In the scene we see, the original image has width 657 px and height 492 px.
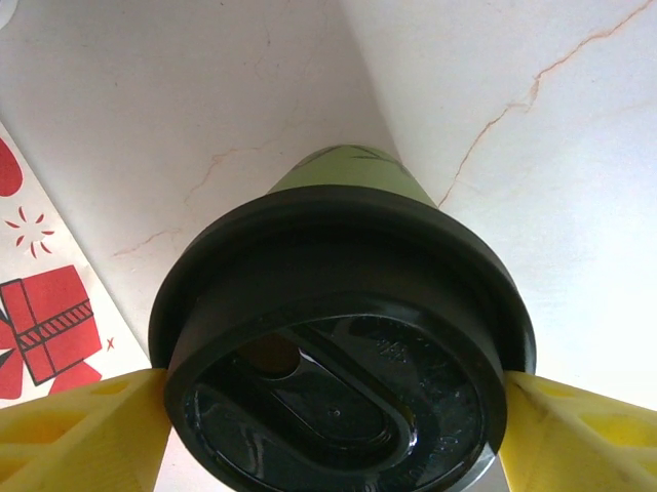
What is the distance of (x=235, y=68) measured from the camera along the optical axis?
166mm

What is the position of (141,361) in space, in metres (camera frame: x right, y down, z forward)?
(-0.113, 0.070, 0.244)

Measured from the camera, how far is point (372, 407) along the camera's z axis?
8.4 centimetres

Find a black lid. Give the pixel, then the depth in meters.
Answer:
(339, 379), 0.080 meters

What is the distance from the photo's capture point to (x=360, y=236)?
0.252 feet

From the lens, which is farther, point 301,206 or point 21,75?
point 21,75

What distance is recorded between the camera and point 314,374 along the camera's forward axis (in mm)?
82

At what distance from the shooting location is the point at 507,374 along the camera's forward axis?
8.7 centimetres

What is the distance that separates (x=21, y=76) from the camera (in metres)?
0.174

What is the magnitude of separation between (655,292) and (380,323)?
0.653ft

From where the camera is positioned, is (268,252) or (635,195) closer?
(268,252)

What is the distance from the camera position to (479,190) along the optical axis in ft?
0.597

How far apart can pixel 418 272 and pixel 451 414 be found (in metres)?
0.032

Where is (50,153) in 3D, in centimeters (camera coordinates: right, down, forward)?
(-13.1, -4.4, 19.0)

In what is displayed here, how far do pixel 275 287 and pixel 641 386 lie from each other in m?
0.255

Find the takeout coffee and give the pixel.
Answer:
(349, 185)

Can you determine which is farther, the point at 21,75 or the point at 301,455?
the point at 21,75

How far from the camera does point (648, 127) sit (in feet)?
0.540

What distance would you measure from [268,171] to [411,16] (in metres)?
0.086
